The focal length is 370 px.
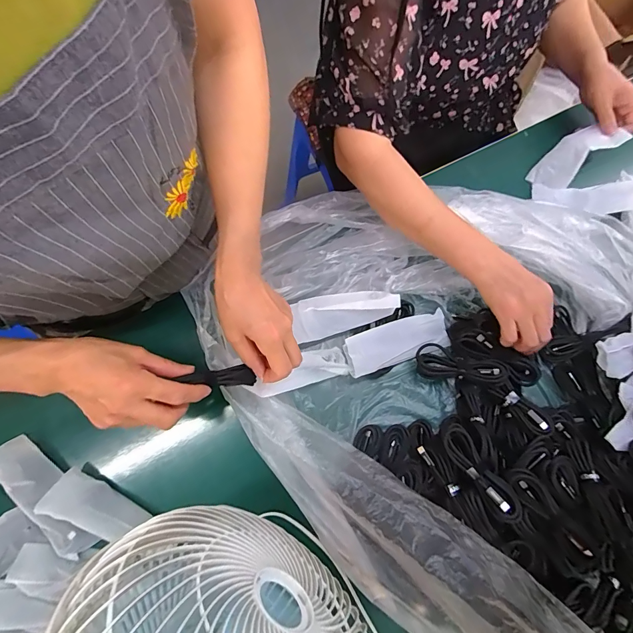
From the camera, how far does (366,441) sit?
45.9cm

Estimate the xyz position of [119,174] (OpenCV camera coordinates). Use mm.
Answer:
(-128, -92, 242)

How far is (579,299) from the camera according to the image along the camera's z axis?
1.655 ft

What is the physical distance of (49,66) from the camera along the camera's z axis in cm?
16.4

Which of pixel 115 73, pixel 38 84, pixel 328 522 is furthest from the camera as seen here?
pixel 328 522

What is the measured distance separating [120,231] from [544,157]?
60.1cm

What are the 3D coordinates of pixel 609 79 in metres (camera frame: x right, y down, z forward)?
(0.407, -0.329, 0.516)

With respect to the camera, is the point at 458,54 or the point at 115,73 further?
the point at 458,54

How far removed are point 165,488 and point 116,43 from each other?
17.05 inches

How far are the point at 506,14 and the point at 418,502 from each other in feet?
1.830

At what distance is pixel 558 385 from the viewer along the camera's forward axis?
491 millimetres

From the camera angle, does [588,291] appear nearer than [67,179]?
No

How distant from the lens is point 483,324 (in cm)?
47.3

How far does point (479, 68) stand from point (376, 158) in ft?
0.650

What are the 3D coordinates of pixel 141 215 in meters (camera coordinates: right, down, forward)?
(-0.140, -0.081, 0.297)

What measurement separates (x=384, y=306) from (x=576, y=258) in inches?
9.76

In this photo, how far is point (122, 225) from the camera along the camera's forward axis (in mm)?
285

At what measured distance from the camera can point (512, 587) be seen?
0.344 metres

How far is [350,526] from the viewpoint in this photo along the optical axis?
16.17 inches

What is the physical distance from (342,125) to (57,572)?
0.587 meters

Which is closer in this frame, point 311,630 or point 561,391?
point 311,630

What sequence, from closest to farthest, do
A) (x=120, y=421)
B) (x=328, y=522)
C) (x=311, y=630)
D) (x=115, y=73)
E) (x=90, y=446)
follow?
(x=115, y=73) → (x=311, y=630) → (x=120, y=421) → (x=328, y=522) → (x=90, y=446)
